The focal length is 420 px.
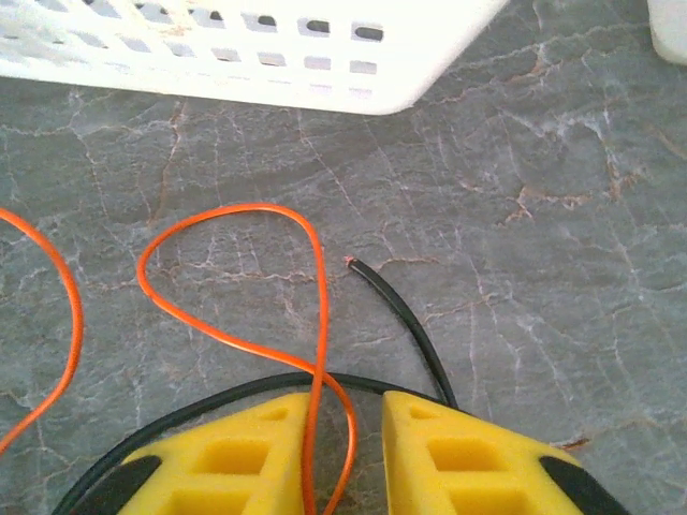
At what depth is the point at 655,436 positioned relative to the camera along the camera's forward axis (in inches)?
4.25

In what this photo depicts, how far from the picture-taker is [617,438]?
0.352 ft

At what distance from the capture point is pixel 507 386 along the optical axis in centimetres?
11.0

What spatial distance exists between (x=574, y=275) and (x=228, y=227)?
101 mm

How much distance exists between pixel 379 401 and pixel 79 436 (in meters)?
0.07

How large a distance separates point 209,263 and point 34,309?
1.86 inches

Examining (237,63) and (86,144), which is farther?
(86,144)

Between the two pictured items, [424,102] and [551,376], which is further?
[424,102]

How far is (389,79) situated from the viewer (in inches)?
3.95

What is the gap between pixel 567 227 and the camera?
0.409 ft

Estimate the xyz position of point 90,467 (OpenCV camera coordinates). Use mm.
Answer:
(-62, 52, 100)

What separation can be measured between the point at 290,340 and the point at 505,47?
0.12 meters

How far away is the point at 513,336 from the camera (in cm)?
11.4

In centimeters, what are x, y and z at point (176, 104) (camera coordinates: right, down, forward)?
(-5.4, -4.7, 13.2)

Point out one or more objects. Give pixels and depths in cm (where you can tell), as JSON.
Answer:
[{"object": "table", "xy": [536, 215], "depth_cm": 12.6}, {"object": "orange cable", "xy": [231, 279]}]

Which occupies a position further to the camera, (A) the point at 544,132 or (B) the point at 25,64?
(A) the point at 544,132

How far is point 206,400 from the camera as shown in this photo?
105 mm

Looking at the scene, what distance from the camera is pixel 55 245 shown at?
0.12 meters
